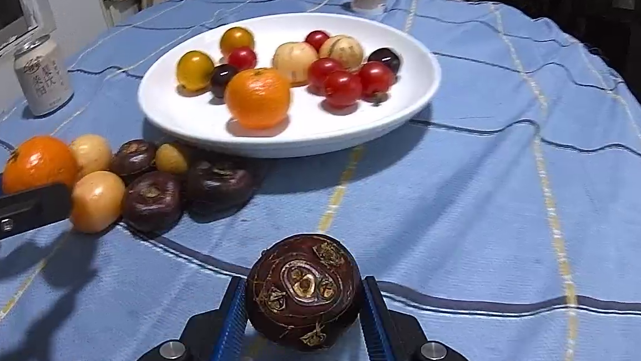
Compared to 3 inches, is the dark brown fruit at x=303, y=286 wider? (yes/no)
no
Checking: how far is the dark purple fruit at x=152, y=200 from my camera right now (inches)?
7.4 inches
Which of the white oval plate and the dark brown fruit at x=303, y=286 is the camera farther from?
the white oval plate
